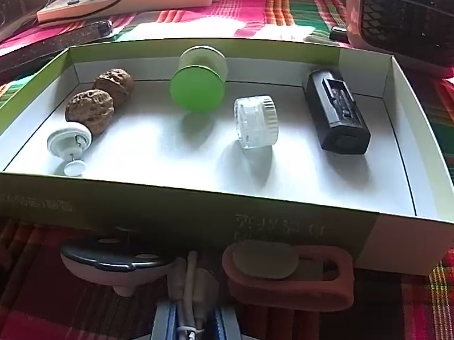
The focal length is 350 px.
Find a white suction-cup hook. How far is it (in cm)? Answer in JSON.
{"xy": [67, 142], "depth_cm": 18.2}
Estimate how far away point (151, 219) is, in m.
0.14
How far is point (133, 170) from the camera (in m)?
0.19
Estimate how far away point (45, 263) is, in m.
0.16
